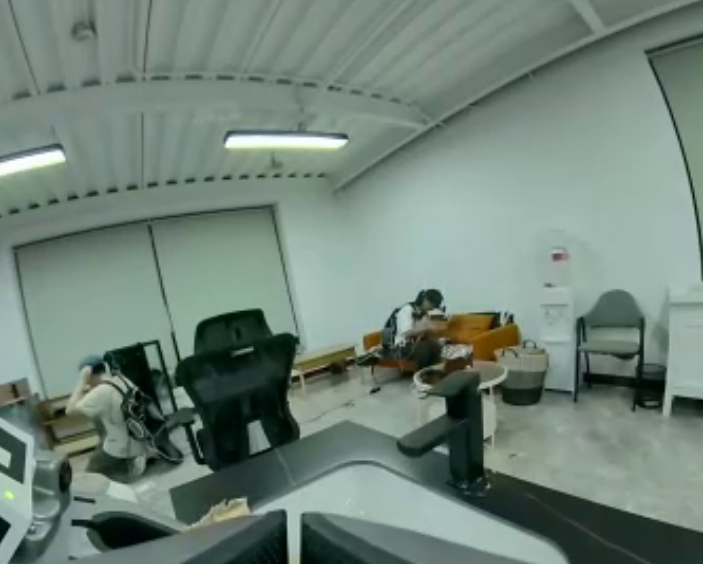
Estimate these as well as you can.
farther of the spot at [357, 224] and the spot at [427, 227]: The spot at [357, 224]
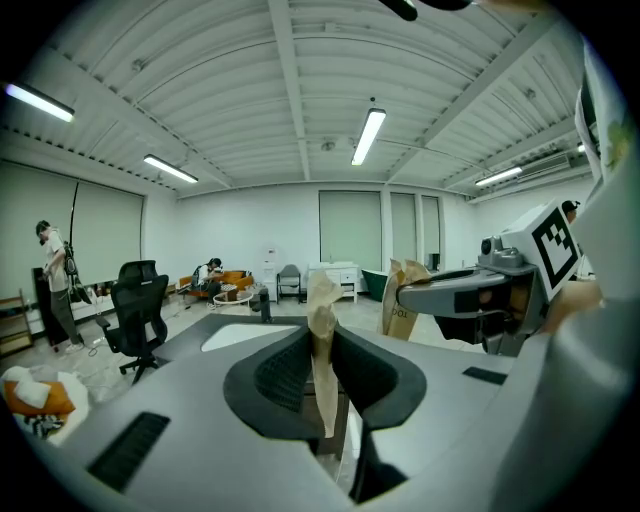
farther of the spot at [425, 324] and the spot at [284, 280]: The spot at [284, 280]
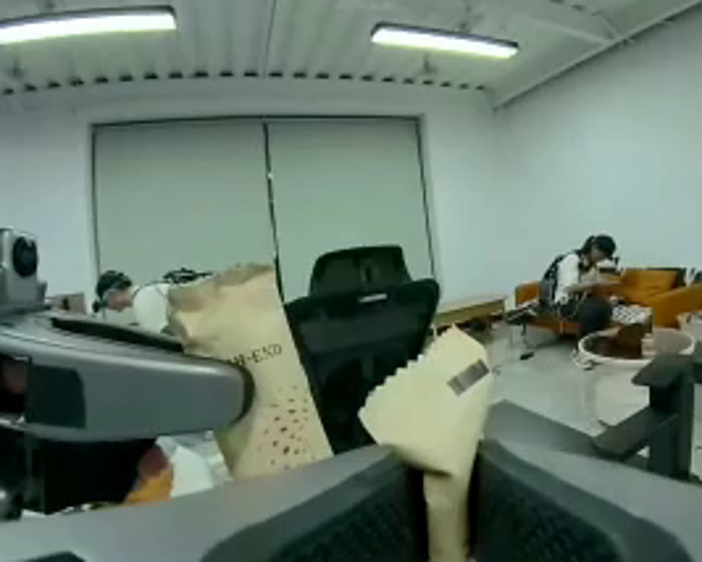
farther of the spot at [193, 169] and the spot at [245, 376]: The spot at [193, 169]
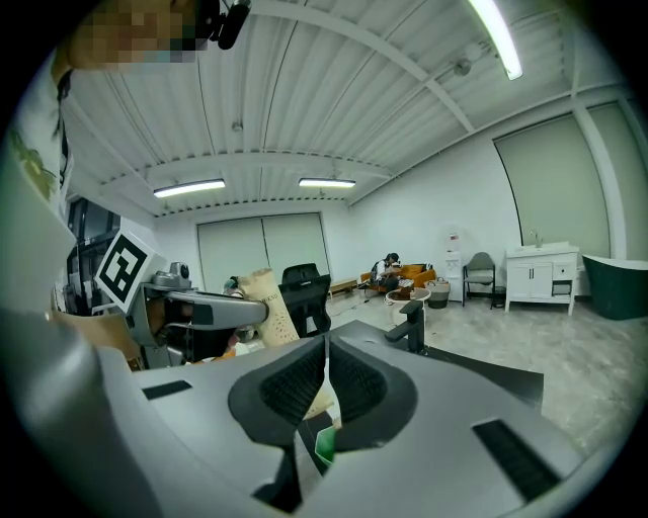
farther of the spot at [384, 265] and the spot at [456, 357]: The spot at [384, 265]
